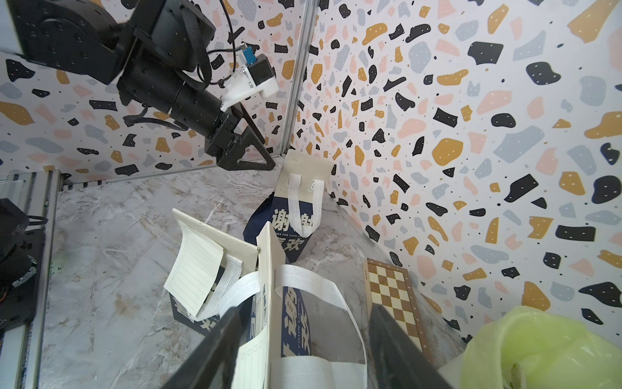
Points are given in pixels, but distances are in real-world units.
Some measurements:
[INFO] the spot at pixel <560, 117> to the spot at pixel <406, 104> straight line: 27 cm
[INFO] the spot at pixel <432, 275>/the spot at pixel <527, 54> closer to camera: the spot at pixel <527, 54>
[INFO] Euclidean distance the spot at pixel <300, 200> to the spot at pixel <432, 275>: 42 cm
[INFO] estimated depth of the spot at pixel <406, 104>: 56 cm
[INFO] the spot at pixel <560, 117> depth estimate: 36 cm
[INFO] the spot at pixel <452, 279> distance from viewpoint: 55 cm
